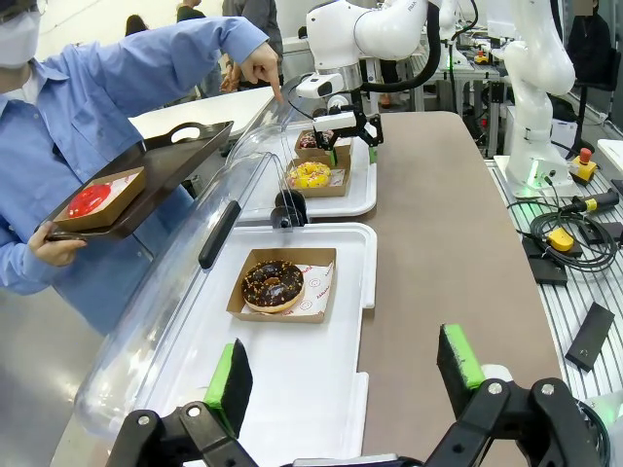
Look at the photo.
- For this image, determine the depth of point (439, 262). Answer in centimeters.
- That's 52.9 cm.
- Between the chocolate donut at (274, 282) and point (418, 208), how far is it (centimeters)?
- The distance is about 31.0 cm.
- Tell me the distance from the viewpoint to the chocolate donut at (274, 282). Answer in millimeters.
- Roughly 516 mm from the viewpoint.
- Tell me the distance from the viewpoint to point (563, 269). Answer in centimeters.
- About 61.7 cm from the camera.
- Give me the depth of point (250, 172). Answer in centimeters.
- Around 45.1 cm.
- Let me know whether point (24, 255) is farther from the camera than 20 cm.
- yes
